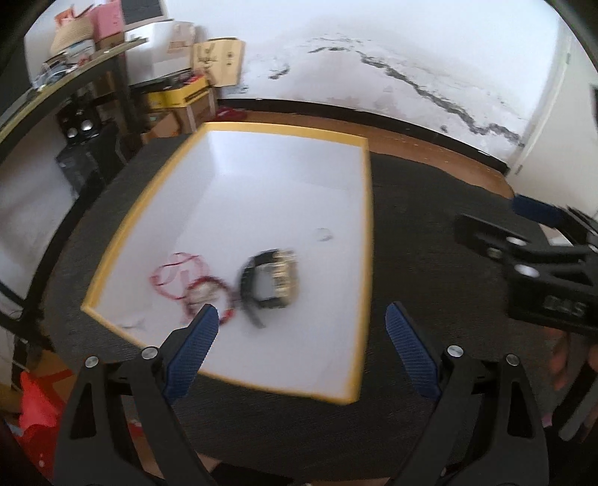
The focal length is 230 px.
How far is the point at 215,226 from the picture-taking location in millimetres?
315

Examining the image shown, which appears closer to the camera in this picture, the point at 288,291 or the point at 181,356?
the point at 181,356

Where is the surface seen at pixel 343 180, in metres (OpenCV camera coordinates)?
(0.068, -0.097, 0.344)

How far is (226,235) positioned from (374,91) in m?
1.45

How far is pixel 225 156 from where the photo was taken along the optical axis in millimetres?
345

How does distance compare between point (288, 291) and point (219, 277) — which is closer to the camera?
point (288, 291)

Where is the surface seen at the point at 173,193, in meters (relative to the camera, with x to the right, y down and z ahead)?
(-0.167, -0.065, 0.265)

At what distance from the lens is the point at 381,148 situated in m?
1.27

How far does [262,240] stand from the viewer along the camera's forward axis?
0.30 meters

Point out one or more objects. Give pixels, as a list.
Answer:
- bead bracelet (194,289)
- yellow-rimmed white box (368,239)

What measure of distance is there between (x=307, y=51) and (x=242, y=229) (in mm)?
1390

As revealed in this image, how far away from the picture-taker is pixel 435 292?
277 millimetres

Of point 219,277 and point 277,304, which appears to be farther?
point 219,277

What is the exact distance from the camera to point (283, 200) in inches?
13.63

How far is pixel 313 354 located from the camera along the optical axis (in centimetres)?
22.8

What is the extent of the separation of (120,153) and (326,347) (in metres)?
1.13

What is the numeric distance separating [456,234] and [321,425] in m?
0.36

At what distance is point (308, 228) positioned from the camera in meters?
0.32
